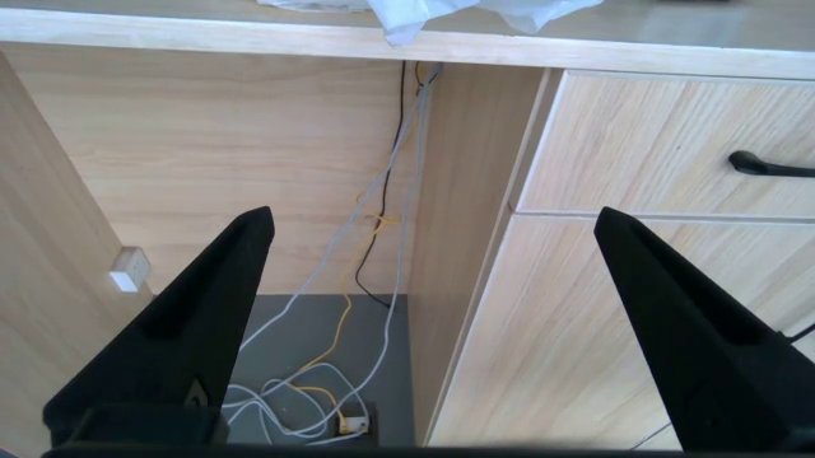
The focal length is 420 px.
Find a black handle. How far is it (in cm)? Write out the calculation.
Location: (745, 160)
Opposite edges: (729, 158), (800, 176)
Size in the image = sqrt((800 - 729)^2 + (176 - 158)^2) = 73 px
Physical size: about 5.8 cm
Depth = focal length * physical size / size in the image = 420 * 5.8 / 73 = 33.4 cm
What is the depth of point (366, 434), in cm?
94.8
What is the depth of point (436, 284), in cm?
69.9
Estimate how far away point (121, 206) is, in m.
0.894
